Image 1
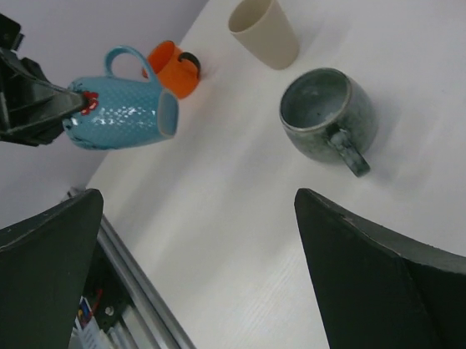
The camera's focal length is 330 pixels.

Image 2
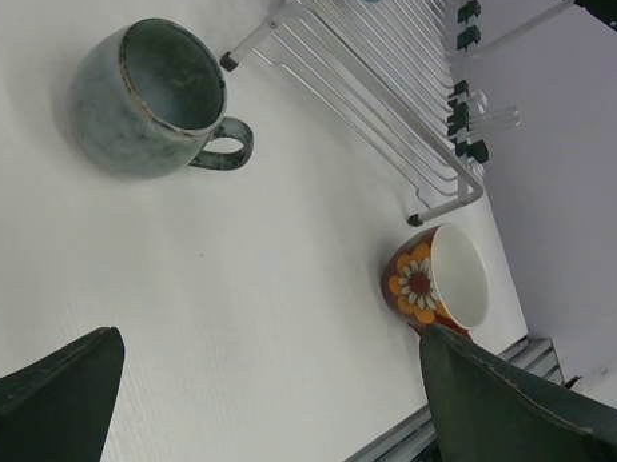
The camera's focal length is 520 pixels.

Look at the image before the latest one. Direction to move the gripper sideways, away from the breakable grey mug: left.
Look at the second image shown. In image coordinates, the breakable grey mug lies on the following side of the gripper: left.
